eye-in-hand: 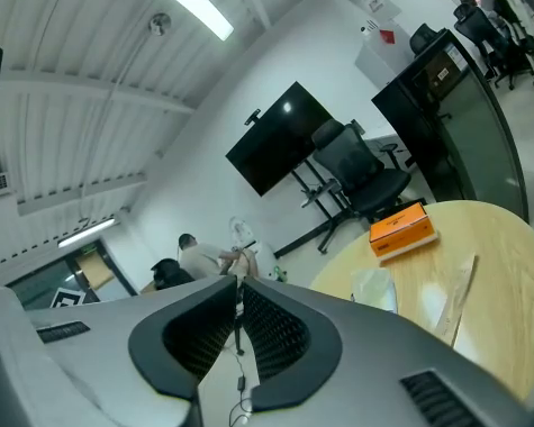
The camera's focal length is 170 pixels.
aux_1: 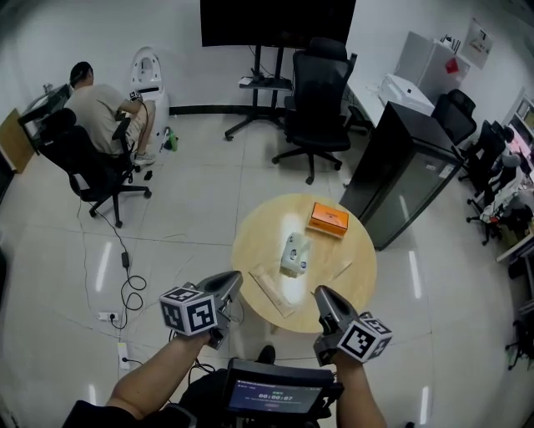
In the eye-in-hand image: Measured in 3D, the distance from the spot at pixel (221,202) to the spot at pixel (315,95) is 9.4 feet.
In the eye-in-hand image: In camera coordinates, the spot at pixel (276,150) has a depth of 8.4 feet.
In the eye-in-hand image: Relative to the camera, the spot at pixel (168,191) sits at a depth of 12.8 feet.
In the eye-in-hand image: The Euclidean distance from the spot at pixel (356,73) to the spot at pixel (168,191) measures 16.2 feet.
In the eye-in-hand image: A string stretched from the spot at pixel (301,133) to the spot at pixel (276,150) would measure 1.5 feet.
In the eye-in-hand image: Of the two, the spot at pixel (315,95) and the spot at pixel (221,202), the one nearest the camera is the spot at pixel (315,95).
